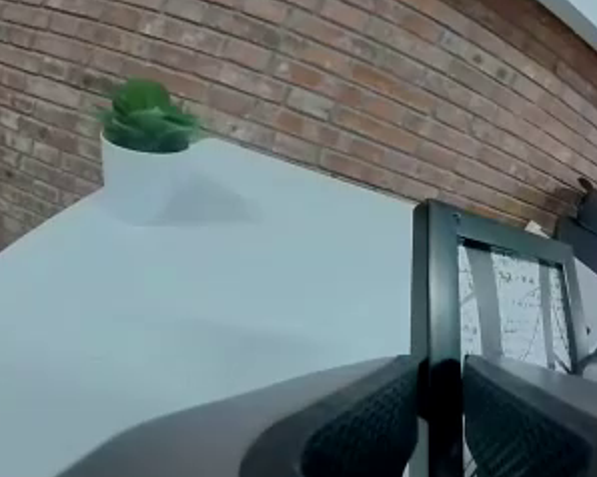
point (359, 163) depth estimate: 78.2 cm
lens-to-point (323, 91) distance: 71.0 cm
deeper object, point (189, 255) vs point (593, 59): Point (593, 59)
point (343, 129) depth from viewpoint: 74.7 cm
point (313, 59) depth (from camera): 67.9 cm
range to point (335, 173): 80.2 cm
